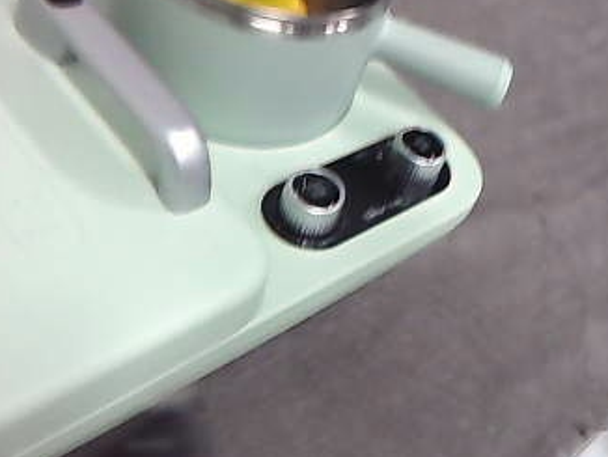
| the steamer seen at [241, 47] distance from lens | 43.2 cm |
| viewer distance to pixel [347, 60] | 46.6 cm |
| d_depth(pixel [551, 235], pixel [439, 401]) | 11.0 cm |
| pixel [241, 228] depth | 40.7 cm |
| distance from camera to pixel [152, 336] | 36.3 cm |
